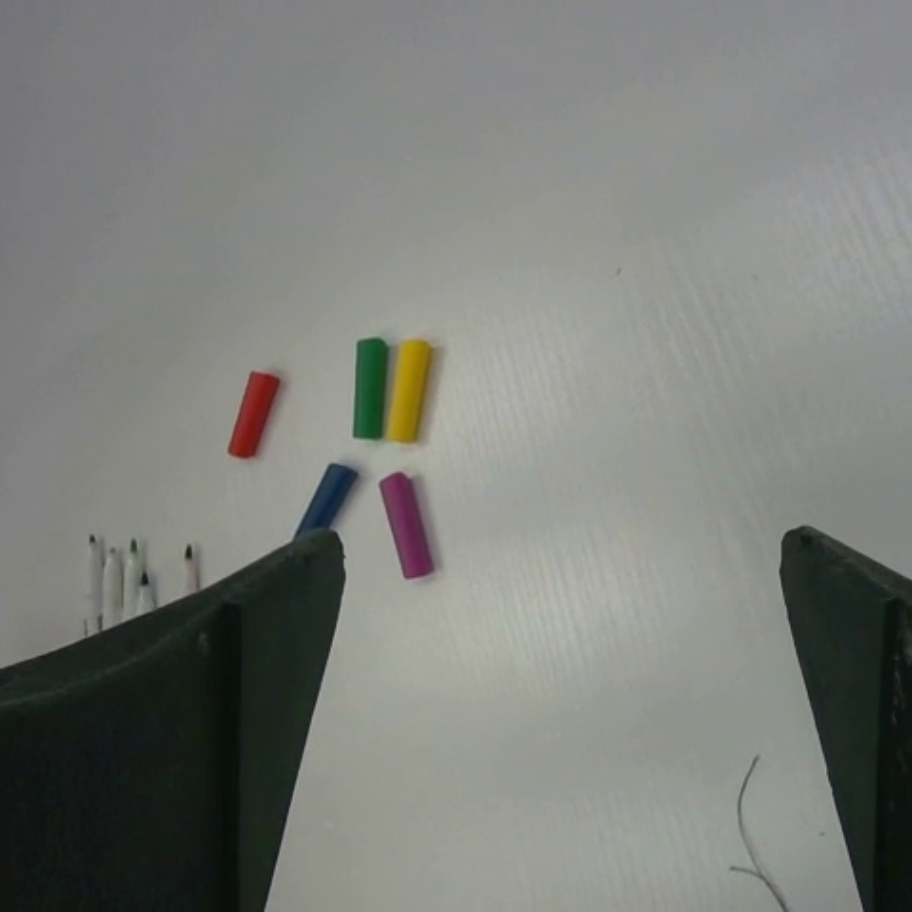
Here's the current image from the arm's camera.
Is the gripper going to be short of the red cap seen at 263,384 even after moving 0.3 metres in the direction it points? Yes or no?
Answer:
no
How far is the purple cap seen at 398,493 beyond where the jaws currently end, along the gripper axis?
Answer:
about 9.7 centimetres
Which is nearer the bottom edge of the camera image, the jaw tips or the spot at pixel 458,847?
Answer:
the spot at pixel 458,847
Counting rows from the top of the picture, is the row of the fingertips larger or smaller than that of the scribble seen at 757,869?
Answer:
smaller
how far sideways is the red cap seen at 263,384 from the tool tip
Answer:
left 13.5 centimetres
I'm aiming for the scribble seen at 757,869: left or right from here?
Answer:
right
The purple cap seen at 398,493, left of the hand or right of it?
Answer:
left
